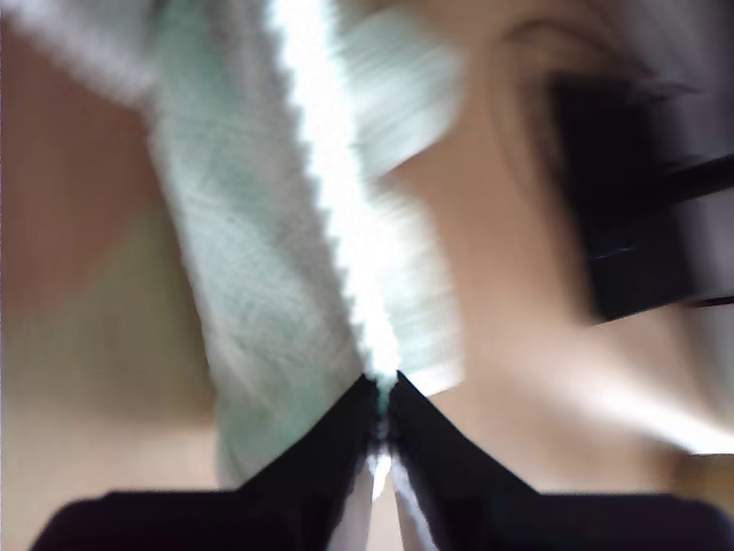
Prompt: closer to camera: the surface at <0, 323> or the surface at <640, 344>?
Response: I'd say the surface at <0, 323>.

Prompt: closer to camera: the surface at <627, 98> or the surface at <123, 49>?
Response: I'd say the surface at <123, 49>.

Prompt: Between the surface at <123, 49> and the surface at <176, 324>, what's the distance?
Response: They're about 10.7 cm apart.

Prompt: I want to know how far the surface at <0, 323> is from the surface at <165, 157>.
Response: Estimated: 8.1 cm.

